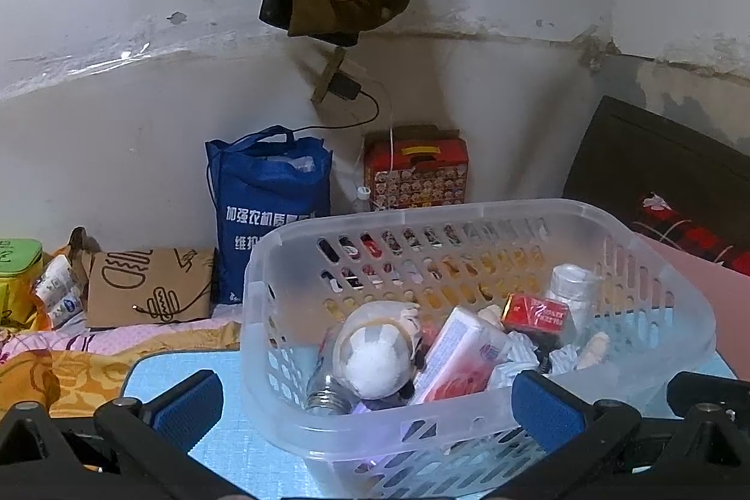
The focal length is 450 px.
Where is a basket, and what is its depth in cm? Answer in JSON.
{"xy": [311, 272], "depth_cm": 34.0}
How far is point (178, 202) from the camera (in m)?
0.976
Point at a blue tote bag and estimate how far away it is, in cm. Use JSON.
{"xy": [264, 186], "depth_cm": 88.8}
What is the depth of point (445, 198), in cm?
117.0
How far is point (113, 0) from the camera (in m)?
0.697
